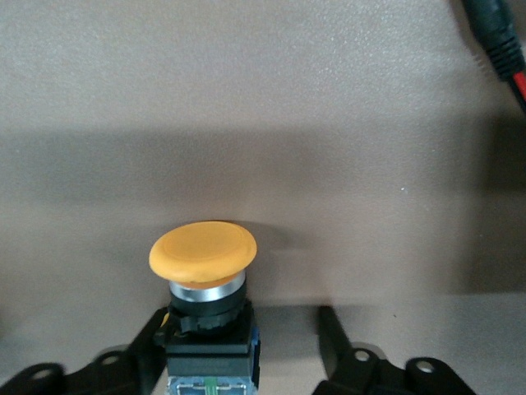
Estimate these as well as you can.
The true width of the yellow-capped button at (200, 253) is 4 centimeters.
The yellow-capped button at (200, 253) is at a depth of 11 centimeters.
